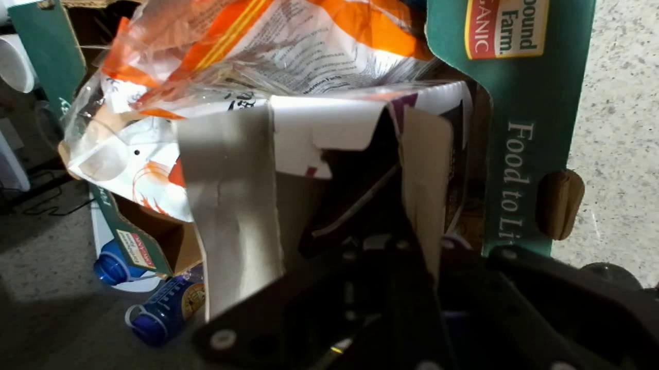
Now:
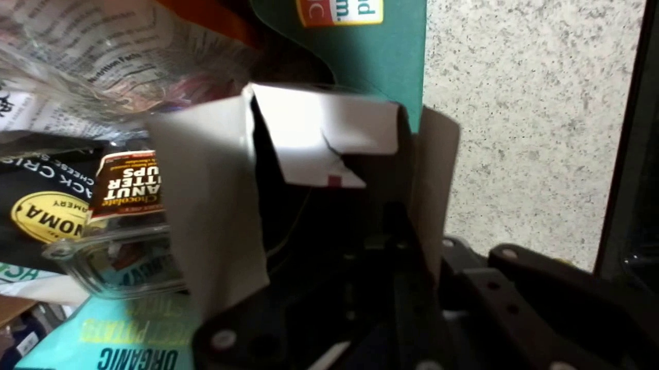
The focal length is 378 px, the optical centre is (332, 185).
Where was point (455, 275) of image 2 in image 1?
on the gripper
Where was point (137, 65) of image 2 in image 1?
[337, 82]
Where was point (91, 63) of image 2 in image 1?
[308, 82]
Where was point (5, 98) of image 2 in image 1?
[252, 103]
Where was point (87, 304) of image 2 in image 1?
hidden
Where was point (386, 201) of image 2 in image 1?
moved
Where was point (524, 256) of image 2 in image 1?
on the gripper
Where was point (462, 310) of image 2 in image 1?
on the gripper
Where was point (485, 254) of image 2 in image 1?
[651, 264]
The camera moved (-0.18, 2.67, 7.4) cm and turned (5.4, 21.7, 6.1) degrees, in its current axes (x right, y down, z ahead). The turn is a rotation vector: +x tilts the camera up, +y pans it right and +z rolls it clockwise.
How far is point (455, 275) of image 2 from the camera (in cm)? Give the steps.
In image 1: it moves with the camera, so can't triangulate
Depth by eye ≈ 10.7 cm
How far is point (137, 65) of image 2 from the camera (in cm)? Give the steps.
In image 1: (337, 82)
Lens distortion: small
Corrected for the turn = (337, 82) rotated by (-5.4, -21.7, -6.1) degrees = (179, 122)
Parallax in y = 122 - 65 = 57 px
Pixels from centre = 122 - 185 = -63 px
Depth = (focal length · move down - pixels from centre · move ahead) / parallax = (378 · 2.67 - (-63) · 7.4) / 57 = (1009.26 - (-466.2)) / 57 = 1475.46 / 57 = 25.9 cm
